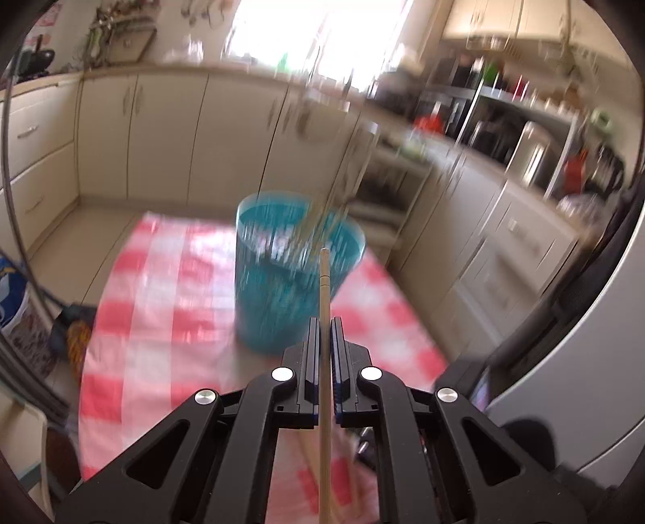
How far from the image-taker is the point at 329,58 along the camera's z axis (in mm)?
1273

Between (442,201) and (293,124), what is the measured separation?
781mm

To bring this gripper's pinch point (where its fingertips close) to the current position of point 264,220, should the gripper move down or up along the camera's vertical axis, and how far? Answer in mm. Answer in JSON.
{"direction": "up", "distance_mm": 82}

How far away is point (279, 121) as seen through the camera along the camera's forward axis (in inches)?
39.69

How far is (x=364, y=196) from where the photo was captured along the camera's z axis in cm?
115.7

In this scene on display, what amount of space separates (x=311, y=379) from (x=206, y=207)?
131.6 centimetres

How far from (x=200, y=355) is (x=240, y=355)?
0.163ft

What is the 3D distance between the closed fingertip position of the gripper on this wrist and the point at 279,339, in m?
0.164

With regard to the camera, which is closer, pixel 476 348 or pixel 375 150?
pixel 476 348

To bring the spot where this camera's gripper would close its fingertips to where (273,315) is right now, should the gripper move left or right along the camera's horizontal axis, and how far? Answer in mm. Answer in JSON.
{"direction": "left", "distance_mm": 49}

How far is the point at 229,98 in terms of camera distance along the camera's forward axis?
0.882 metres

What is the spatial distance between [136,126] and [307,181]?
0.953 meters

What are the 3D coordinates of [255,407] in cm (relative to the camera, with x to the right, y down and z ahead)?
(-1.9, 4.1, 6.0)

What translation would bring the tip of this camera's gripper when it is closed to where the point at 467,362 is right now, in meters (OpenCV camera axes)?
(0.109, 0.040, 0.020)

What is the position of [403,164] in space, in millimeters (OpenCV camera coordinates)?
(370, -438, 1007)

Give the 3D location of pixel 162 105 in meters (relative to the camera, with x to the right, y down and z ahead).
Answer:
(-0.730, -0.719, 0.795)

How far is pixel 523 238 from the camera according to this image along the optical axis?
589 mm

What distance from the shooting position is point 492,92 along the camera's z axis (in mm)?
841

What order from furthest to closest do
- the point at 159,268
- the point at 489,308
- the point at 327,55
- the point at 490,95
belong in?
the point at 327,55 > the point at 490,95 > the point at 489,308 > the point at 159,268

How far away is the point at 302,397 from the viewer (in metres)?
0.071

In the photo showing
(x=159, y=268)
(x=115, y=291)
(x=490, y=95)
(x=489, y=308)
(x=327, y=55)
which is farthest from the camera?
(x=327, y=55)

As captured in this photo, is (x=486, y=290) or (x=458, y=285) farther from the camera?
(x=458, y=285)

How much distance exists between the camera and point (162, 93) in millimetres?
759

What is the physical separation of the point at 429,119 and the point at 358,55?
2.540 ft

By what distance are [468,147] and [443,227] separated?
19.50 inches

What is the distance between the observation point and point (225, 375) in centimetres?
24.4

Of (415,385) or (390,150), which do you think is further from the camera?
(390,150)
